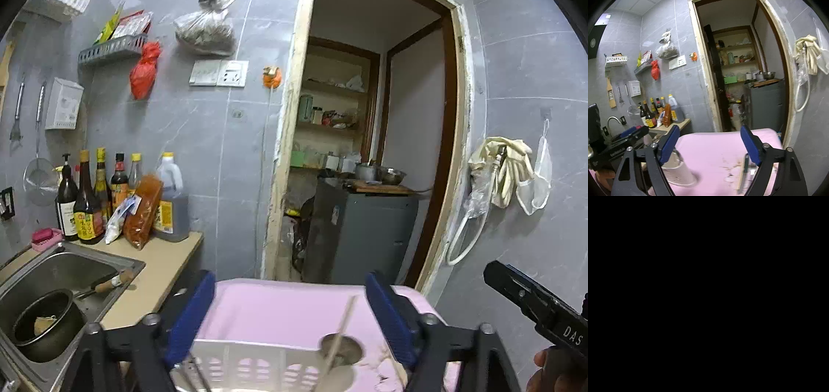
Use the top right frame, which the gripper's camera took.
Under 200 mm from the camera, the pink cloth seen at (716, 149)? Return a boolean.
False
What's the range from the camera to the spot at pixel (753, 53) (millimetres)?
The spot at pixel (753, 53) sits about 1634 mm away.
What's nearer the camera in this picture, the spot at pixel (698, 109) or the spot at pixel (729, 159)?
Closer: the spot at pixel (729, 159)
